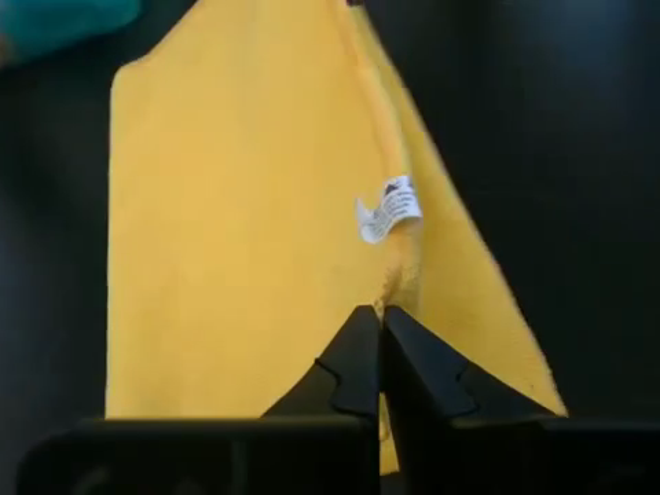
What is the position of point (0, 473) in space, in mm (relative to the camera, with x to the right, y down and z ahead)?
(-159, 110, 216)

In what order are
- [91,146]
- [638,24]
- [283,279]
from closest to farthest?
[283,279]
[638,24]
[91,146]

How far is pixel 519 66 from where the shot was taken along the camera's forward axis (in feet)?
0.857

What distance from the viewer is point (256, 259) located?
22.4cm

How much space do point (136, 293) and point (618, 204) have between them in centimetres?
24.7

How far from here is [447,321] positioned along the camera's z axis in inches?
7.67

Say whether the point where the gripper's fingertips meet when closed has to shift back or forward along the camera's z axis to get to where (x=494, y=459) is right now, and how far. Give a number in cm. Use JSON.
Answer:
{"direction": "back", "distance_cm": 6.4}

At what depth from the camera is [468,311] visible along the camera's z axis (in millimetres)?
195

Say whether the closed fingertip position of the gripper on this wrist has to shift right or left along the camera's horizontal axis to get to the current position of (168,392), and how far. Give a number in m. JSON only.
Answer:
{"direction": "left", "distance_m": 0.089}

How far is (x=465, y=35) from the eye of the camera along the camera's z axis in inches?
11.29

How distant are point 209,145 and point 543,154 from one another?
0.185m

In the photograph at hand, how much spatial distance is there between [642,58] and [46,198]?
1.262 feet

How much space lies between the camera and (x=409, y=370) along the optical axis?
75 mm

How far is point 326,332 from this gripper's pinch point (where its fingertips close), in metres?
0.089

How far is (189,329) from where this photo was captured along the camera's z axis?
223mm

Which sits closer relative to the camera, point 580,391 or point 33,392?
point 580,391

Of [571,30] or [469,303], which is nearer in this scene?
[469,303]

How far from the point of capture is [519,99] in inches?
9.79

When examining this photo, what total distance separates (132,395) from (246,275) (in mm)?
80

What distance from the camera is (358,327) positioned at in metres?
0.090

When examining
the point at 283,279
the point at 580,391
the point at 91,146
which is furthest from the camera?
the point at 91,146

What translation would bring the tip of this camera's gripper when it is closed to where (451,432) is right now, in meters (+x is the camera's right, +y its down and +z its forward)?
(0.003, 0.004, -0.052)

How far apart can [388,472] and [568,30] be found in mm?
268

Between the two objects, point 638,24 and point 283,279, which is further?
point 638,24

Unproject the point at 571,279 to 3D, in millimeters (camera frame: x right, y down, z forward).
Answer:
(106, 14, 192)

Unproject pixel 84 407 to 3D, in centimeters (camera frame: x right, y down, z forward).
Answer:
(-12.2, 8.0, 22.2)

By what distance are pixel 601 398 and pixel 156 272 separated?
218mm
